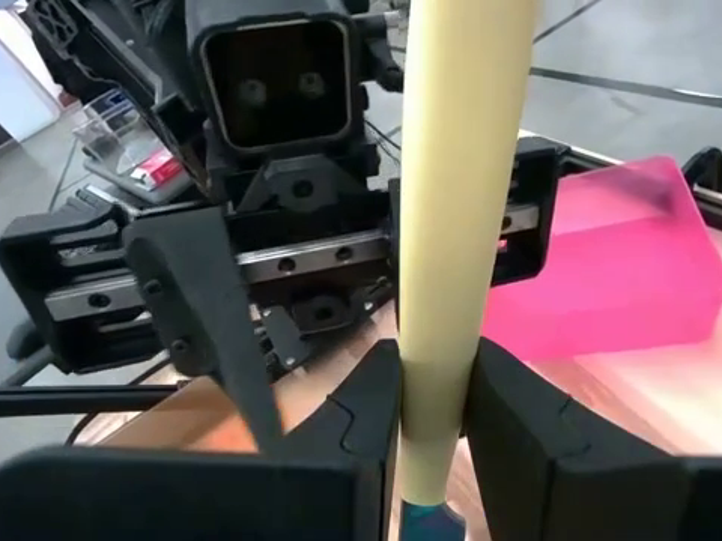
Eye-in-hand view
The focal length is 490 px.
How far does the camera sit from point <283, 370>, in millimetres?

Roughly 578 mm.

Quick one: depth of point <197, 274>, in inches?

Roughly 5.7 in.

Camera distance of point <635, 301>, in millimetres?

Roughly 371 mm.

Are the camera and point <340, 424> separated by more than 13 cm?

No.

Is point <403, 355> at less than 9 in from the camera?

Yes.

